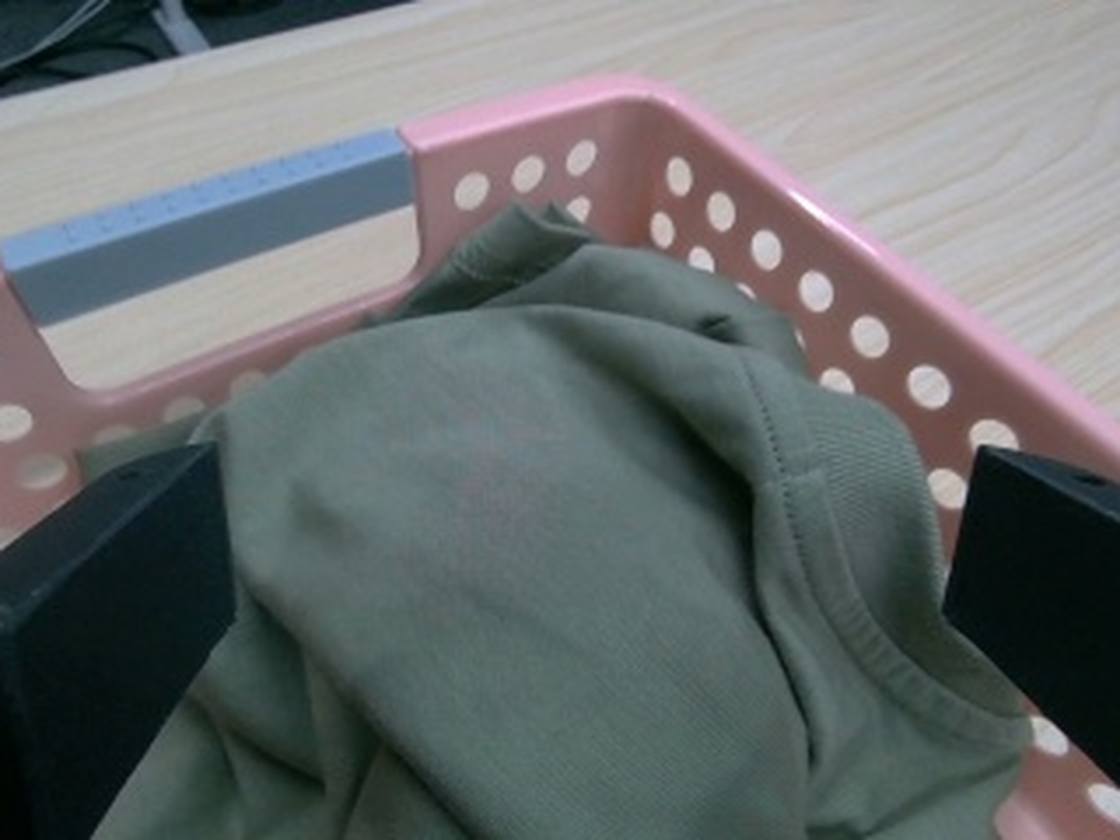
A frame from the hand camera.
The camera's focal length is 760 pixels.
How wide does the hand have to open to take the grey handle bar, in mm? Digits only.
16
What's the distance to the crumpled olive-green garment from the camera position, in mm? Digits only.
134
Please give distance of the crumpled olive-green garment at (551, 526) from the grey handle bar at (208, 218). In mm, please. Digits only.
87
